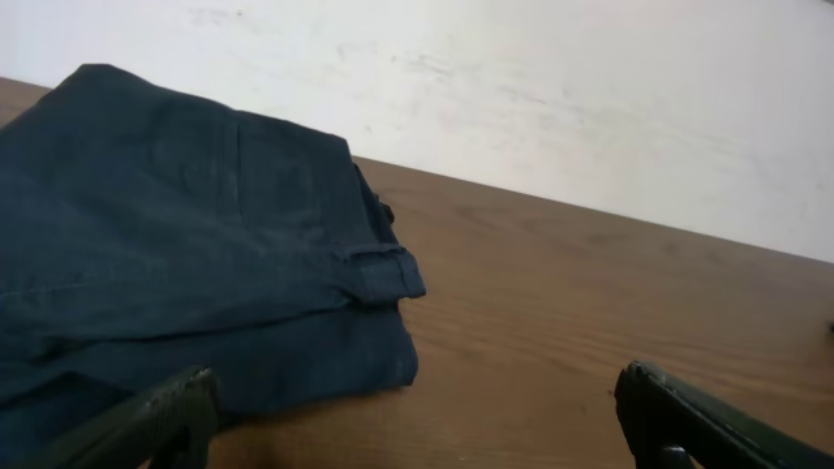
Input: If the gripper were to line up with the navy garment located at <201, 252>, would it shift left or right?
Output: Left
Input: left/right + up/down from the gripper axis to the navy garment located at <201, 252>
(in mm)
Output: 119 mm left, 37 mm down
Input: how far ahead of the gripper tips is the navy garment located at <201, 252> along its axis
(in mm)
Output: Approx. 131 mm
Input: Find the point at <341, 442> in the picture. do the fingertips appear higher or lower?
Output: Higher
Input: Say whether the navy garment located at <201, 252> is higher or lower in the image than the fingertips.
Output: Higher
